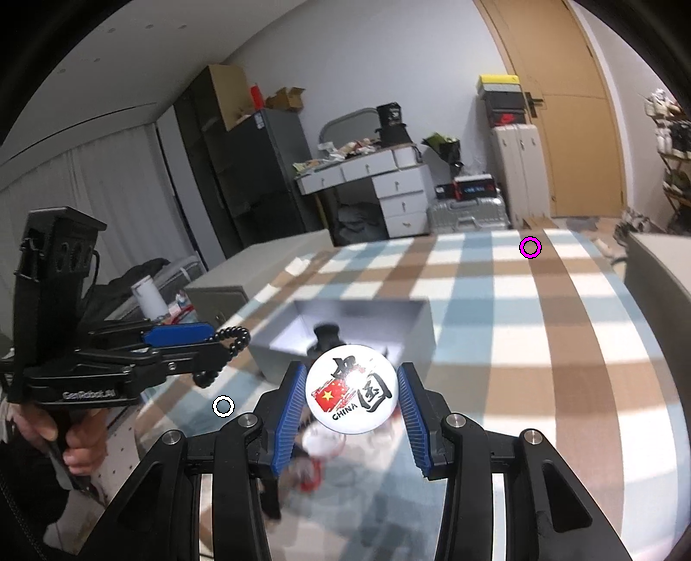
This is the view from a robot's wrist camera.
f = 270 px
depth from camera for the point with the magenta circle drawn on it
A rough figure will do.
0.4 m
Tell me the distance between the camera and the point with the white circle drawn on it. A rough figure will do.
0.3 m
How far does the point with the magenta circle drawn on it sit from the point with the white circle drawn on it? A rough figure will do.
0.6 m
